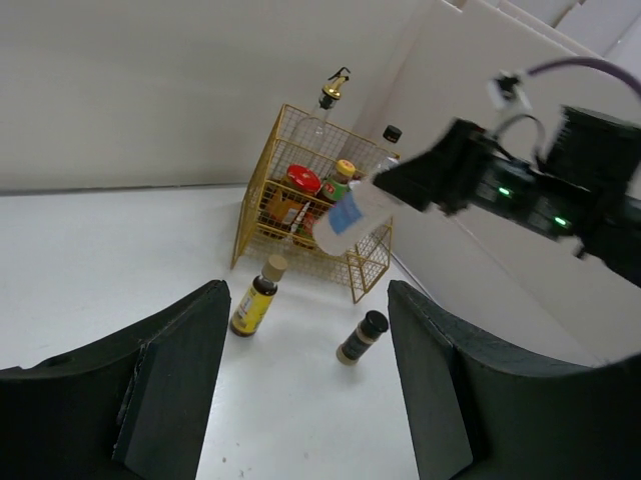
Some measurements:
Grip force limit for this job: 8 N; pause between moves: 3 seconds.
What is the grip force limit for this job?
8 N
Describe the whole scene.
A gold-coloured wire rack holding jars and bottles stands on a white surface near pale walls, with two more small containers standing in front of it. On the right, a black robot arm with green lights holds a pale container with a blue label near the rack. Two dark gripper fingers show at the bottom of the view.
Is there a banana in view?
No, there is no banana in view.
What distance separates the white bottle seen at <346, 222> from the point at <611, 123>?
287mm.
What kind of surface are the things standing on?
They are on a plain, smooth white surface.
